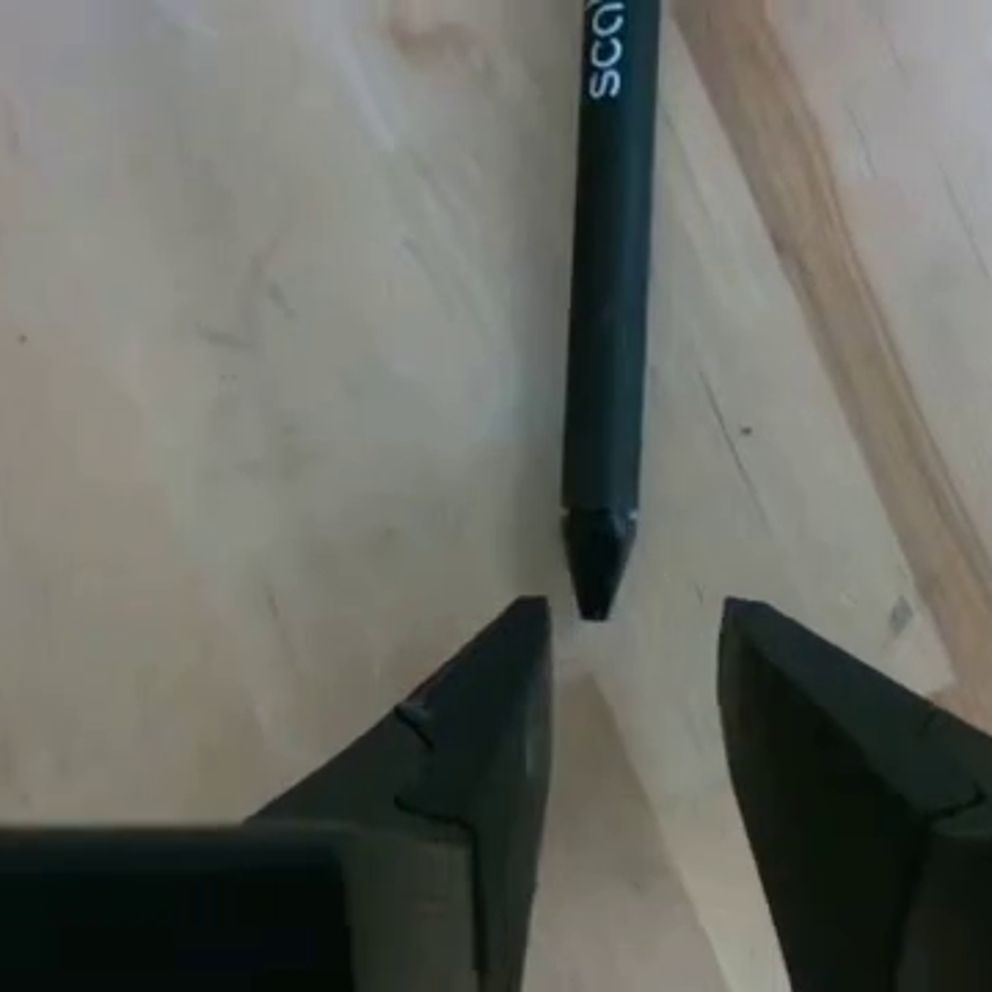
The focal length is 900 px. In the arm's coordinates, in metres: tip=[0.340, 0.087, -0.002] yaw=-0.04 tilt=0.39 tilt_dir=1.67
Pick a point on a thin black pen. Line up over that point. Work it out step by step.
Thin black pen: pixel (607, 249)
Where the gripper would land: (650, 644)
Error right in the picture: about -0.006 m
Error up in the picture: about 0.049 m
Picture right, in the arm's axes = (cos(yaw), sin(yaw)) = (cos(-0.04), sin(-0.04)) = (0.999, -0.040)
Picture up, in the arm's axes = (-sin(yaw), cos(yaw)) = (0.040, 0.999)
Move = error right * picture right + error up * picture up = -0.006 * (0.999, -0.040) + 0.049 * (0.040, 0.999) = (-0.004, 0.049) m
Target = tip + move = (0.340, 0.087) + (-0.004, 0.049) = (0.336, 0.136) m
Distance to move = sqrt((-0.004)^2 + 0.049^2) = 0.049 m
Lined up before the move (within 0.02 m)? 0.049 >= 0.02, so no
